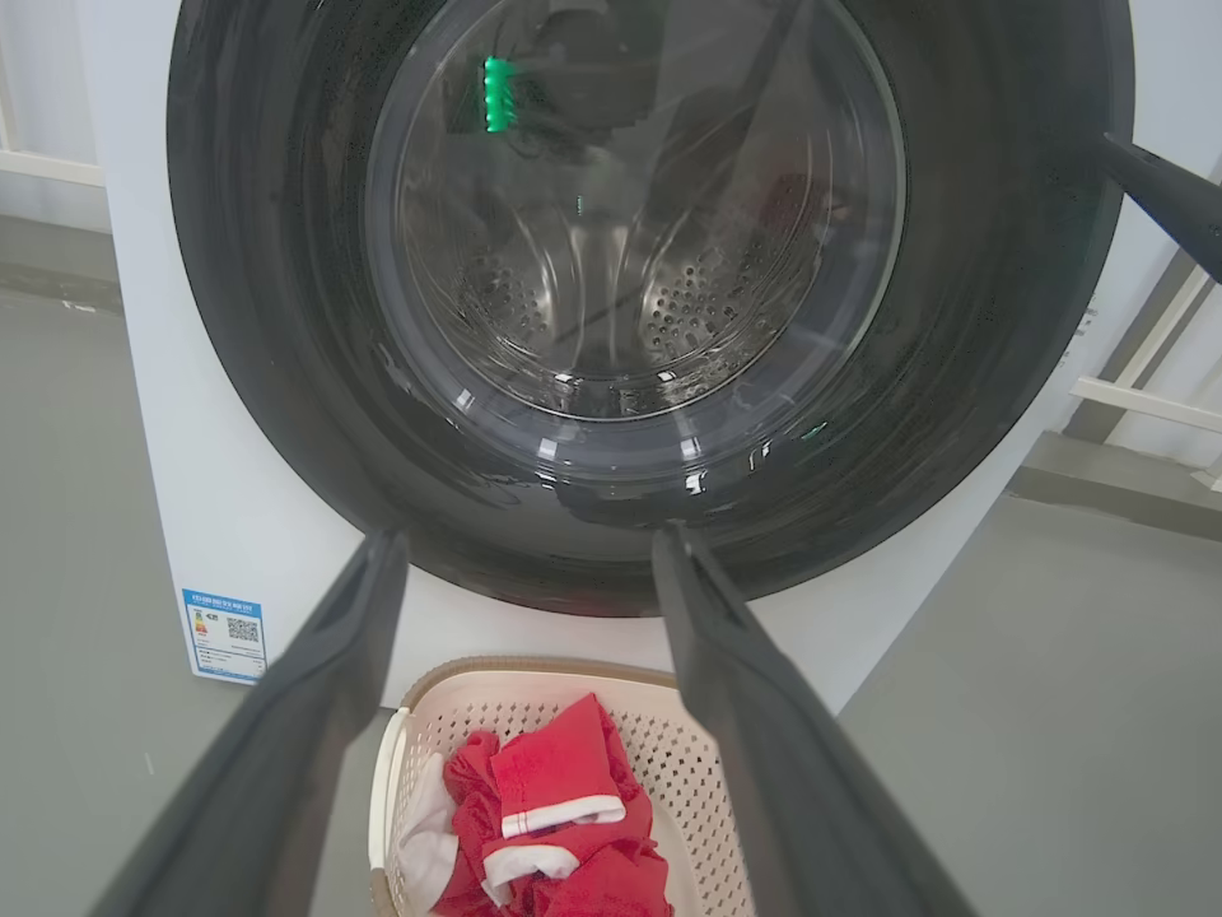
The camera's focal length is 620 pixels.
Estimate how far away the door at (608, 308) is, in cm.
33.9
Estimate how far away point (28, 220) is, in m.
1.263
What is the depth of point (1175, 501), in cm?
127.9
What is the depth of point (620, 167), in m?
0.366
